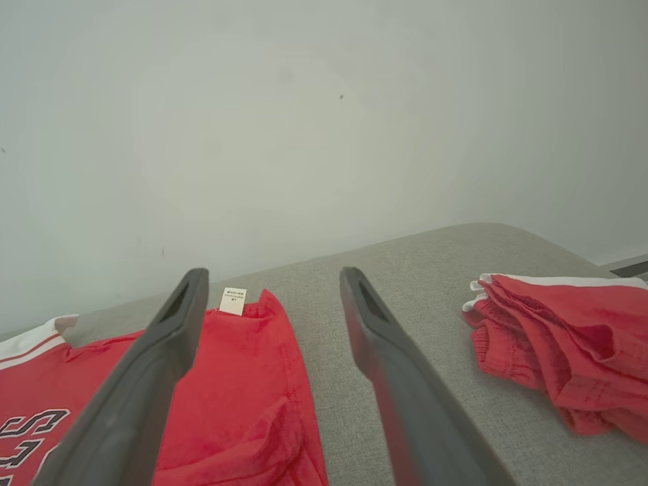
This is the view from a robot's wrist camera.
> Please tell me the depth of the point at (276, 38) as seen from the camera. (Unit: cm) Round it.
49 centimetres
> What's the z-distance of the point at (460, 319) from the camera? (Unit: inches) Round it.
13 inches
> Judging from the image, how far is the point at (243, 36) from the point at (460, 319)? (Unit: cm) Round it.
48 centimetres
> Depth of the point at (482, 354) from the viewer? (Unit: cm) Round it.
26 centimetres
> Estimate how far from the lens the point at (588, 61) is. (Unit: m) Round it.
0.60 metres
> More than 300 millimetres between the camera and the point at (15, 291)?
yes
